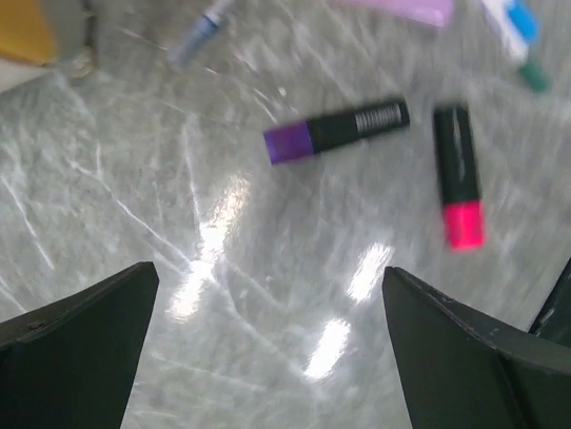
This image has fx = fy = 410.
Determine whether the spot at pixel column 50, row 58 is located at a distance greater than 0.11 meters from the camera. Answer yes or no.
yes

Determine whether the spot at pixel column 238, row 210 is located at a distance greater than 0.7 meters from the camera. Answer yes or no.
no

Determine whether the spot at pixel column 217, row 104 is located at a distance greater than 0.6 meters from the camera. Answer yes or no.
no

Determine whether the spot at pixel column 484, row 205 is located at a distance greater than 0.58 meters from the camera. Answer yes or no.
no

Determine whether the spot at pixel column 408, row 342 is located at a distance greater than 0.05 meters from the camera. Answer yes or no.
yes

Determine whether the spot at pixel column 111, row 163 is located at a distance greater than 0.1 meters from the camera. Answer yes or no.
yes

